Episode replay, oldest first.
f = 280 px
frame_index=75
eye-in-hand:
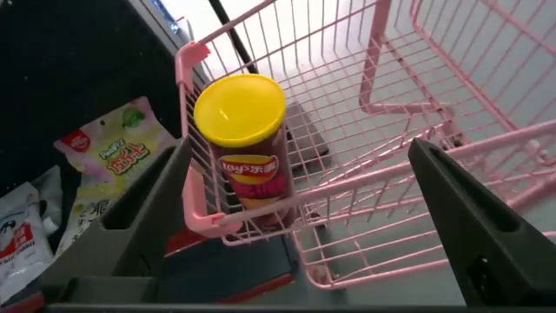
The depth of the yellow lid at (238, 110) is twenty-one centimetres.
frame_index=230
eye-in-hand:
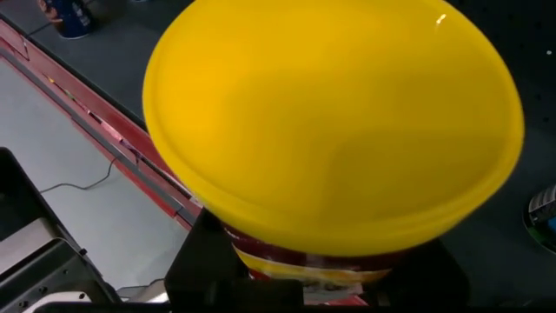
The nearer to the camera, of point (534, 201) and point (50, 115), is point (534, 201).
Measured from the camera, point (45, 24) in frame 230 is fifty-three centimetres away.
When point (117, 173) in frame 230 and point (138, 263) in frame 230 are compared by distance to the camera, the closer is point (138, 263) in frame 230.
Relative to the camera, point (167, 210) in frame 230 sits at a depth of one hundred twenty-six centimetres.
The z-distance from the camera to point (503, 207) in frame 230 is twenty-nine centimetres.
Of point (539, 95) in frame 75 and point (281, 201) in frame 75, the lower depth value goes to point (281, 201) in frame 75.
